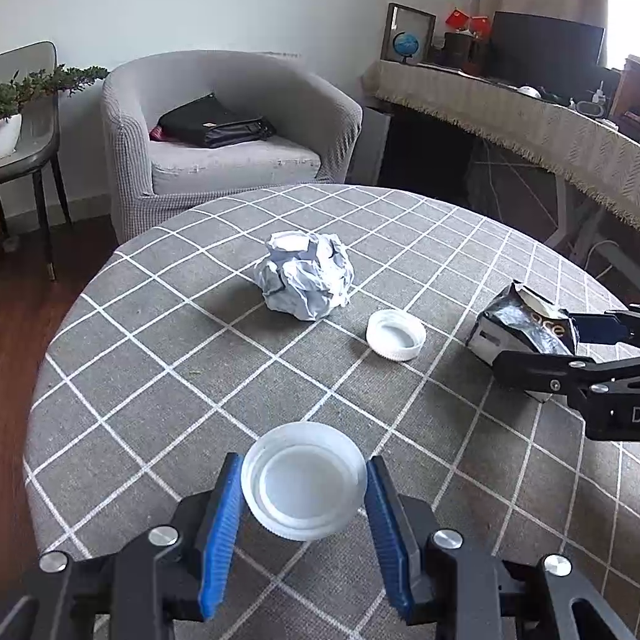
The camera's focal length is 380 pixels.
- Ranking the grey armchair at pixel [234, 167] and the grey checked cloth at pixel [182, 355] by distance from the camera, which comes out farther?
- The grey armchair, it's more distant.
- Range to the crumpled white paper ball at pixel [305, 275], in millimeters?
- That's 180 mm.
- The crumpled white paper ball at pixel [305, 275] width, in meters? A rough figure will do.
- I'd put it at 0.05 m.
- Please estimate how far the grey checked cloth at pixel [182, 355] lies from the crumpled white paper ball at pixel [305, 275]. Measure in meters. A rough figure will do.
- Just about 0.07 m.
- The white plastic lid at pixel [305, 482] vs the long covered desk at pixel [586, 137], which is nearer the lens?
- The nearer one is the white plastic lid.
